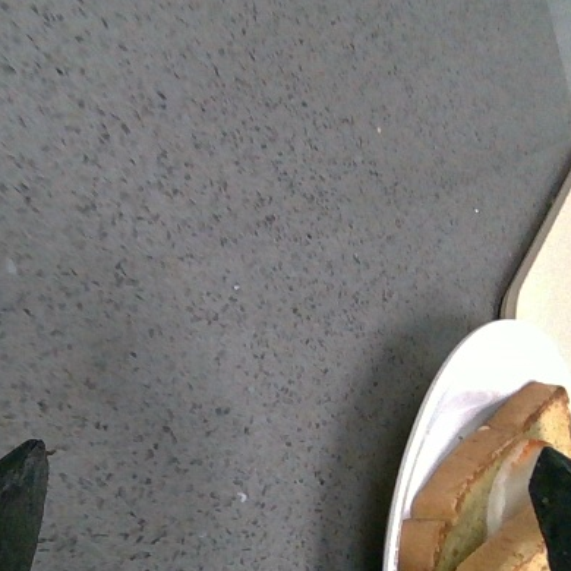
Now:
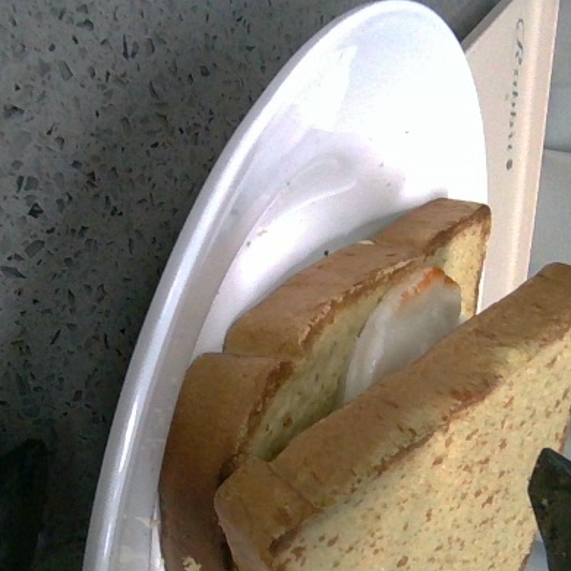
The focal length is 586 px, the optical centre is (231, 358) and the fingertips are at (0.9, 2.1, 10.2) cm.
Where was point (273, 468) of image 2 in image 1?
out of view
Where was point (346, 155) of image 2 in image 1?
[468, 394]
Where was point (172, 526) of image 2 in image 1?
out of view
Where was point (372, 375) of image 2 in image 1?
[501, 515]
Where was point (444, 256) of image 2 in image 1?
[538, 427]
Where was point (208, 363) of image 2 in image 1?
[406, 527]
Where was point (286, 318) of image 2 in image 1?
[442, 495]
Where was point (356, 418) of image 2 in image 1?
[490, 550]
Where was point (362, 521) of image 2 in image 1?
out of view
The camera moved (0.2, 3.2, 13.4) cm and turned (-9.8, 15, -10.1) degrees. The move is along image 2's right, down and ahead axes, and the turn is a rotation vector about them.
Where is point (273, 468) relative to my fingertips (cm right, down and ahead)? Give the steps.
Same point in image 1: out of view, so can't triangulate
Estimated depth ≈ 11.2 cm
Right of the camera = (x − centre x) × depth ÷ focal length = (273 − 231) × 11.2 ÷ 586 = 0.8 cm
Down from the camera = (y − centre y) × depth ÷ focal length = (468 − 358) × 11.2 ÷ 586 = 2.1 cm
Offset = (right, down, depth) − fingertips = (0.8, 2.1, 11.2) − (0.9, 2.1, 10.2) = (-0.1, 0.0, 1.0) cm
Between the fingers? maybe
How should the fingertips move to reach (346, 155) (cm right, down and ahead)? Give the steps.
Same point in image 1: (468, 394)
Lens distortion: small
Corrected for the turn = (468, 394) rotated by (9.8, -15, 10.1) degrees = (303, 320)
Disparity in y = 320 − 155 = 165 px
Pixels from centre = 320 − 358 = -38 px
Depth = (focal length × move down − pixels from centre × move ahead) ÷ disparity = (586 × 3.2 − (-38) × 13.4) ÷ 165 = (1875.2 − (-509.2)) ÷ 165 = 2384.4 ÷ 165 = 14.5 cm
Right of the camera = (x − centre x) × depth ÷ focal length = (346 − 231) × 14.5 ÷ 586 = 2.8 cm
Down from the camera = (y − centre y) × depth ÷ focal length = (155 − 358) × 14.5 ÷ 586 = -5.0 cm
Offset = (right, down, depth) − fingertips = (2.8, -5.0, 14.5) − (0.9, 2.1, 10.2) = (1.9, -7.1, 4.3) cm
Between the fingers? no
